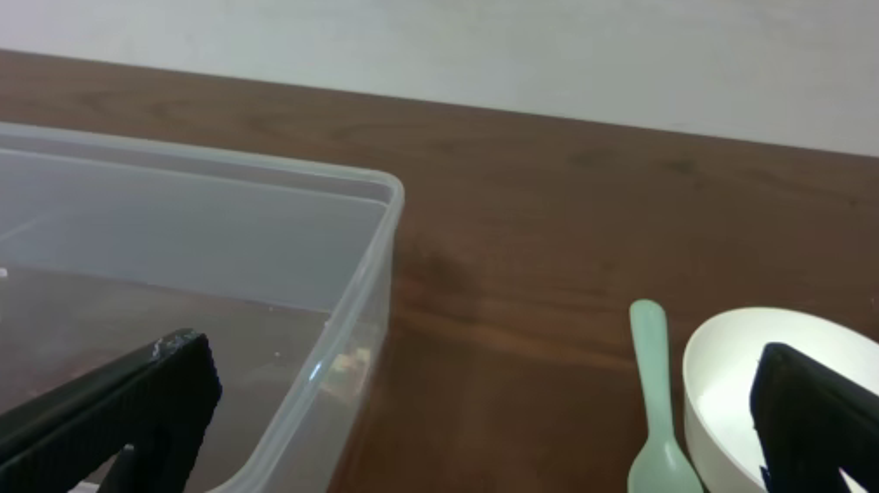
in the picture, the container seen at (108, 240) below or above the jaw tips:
above
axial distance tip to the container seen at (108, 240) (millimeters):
219
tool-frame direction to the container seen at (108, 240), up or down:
down
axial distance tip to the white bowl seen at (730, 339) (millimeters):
156
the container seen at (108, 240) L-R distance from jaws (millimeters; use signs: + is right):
-224
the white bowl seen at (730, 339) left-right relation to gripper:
right
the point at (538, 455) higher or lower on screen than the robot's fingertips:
lower
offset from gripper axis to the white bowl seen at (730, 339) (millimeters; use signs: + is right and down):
[129, 123]
